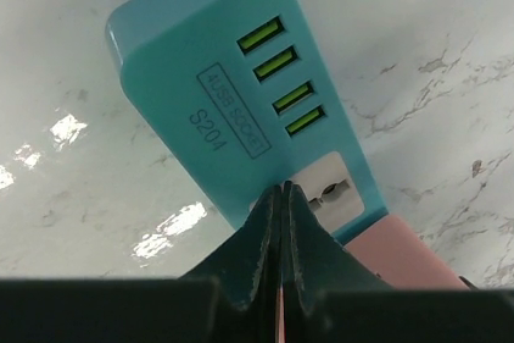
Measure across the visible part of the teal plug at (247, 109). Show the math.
True size ≈ 4.8 cm
Endpoints: (167, 145), (328, 75)
Size in pixels = √((328 - 167)² + (145 - 75)²) = 176 px
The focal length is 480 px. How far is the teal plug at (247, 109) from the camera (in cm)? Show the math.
Distance = focal length · true size / size in pixels = 480 · 4.8 / 176 = 13.1 cm
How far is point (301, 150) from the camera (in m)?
0.145
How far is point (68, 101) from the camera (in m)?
0.141
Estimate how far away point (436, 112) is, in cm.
20.4
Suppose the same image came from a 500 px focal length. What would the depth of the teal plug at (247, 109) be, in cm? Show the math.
Distance = focal length · true size / size in pixels = 500 · 4.8 / 176 = 13.6 cm
